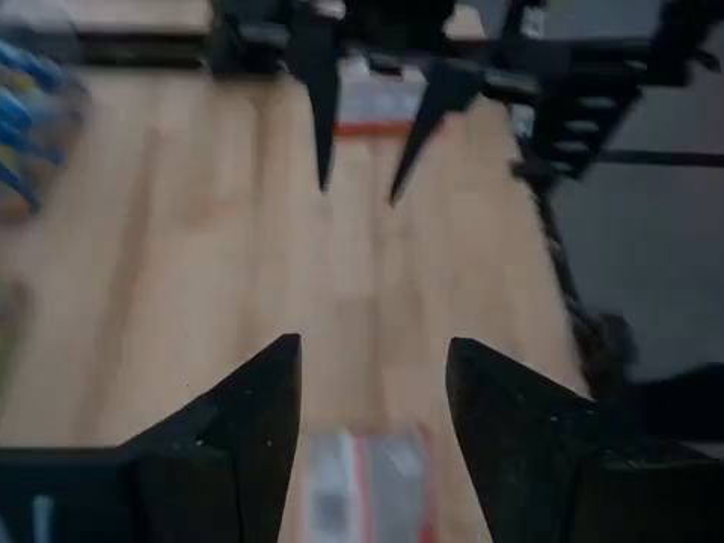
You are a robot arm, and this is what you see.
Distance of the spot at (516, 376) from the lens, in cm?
8.4cm
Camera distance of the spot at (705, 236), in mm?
1896mm
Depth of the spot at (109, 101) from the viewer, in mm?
633mm
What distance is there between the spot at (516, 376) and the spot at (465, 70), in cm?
20.7cm
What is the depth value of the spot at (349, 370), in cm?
46.6cm
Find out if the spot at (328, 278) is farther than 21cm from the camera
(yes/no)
Yes
